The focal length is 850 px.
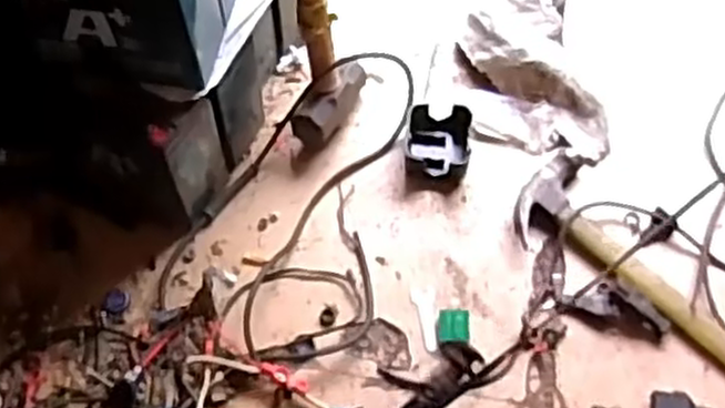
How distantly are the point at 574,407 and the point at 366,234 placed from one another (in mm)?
266

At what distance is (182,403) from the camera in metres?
0.814

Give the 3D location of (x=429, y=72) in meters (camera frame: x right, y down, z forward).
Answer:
(0.080, -0.160, 1.025)

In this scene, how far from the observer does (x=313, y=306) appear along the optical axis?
882 millimetres

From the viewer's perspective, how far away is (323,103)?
3.063 feet

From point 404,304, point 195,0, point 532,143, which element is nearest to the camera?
point 195,0

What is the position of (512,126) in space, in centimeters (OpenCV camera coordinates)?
(17.0, -9.0, 98.0)

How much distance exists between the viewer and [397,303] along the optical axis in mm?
889

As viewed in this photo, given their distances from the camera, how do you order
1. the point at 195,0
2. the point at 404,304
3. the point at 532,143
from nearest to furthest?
the point at 195,0 → the point at 404,304 → the point at 532,143

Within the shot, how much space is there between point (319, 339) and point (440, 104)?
31.1 cm

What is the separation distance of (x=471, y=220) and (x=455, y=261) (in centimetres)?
5.3

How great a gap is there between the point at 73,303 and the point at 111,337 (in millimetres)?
59

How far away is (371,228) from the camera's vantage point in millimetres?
926

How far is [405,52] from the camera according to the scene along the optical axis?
1052 mm

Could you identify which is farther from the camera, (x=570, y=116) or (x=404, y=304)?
(x=570, y=116)

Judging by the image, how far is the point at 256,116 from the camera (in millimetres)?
976

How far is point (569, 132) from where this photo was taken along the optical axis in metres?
0.979

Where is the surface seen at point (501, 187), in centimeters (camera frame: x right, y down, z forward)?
(15.3, -1.9, 95.5)

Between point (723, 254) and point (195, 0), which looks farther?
point (723, 254)

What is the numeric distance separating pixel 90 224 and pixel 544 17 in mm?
592

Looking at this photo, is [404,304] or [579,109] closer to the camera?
[404,304]

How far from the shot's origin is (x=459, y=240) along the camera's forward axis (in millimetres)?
924

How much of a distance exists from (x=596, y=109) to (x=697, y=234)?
0.170 metres
